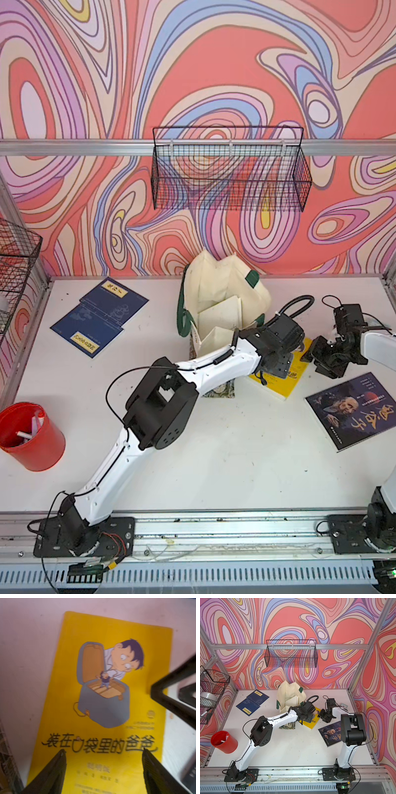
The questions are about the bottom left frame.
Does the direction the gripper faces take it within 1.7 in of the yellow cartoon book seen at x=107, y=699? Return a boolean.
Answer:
True
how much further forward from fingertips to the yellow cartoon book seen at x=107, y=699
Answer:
Around 0.059 m
